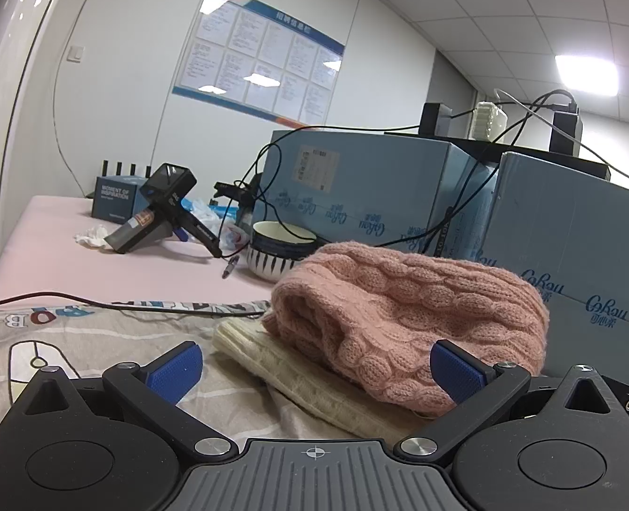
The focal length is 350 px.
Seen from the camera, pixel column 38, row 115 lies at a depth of 1.28 m.
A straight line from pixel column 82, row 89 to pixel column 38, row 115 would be 0.27 m long.
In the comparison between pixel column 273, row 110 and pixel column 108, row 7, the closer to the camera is pixel column 108, row 7.
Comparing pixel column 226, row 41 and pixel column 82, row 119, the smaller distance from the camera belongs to pixel column 82, row 119.
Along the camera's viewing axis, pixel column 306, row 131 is 0.66 m out.
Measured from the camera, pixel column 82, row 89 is 1.39 m away.
